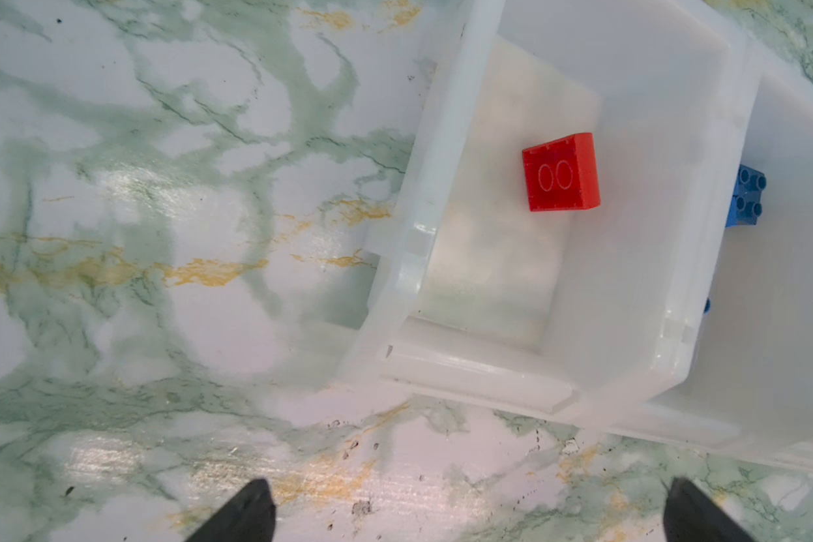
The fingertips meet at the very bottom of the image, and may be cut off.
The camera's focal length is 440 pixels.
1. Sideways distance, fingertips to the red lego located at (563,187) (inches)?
2.0 in right, more or less.
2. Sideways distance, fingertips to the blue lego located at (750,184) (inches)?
7.1 in right, more or less.
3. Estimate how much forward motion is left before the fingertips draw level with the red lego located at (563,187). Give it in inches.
5.5 in.
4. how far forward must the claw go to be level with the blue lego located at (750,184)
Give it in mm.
I'd say 199 mm.
